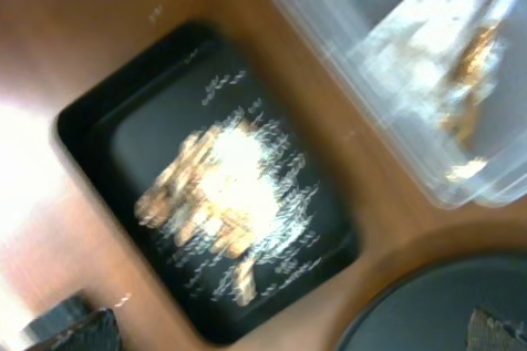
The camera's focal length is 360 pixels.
How far is the shallow black tray at pixel column 124, row 126 from me, looking through this camera? around 368 millimeters
quick check: the shallow black tray at pixel column 124, row 126 left or right of the tool tip left
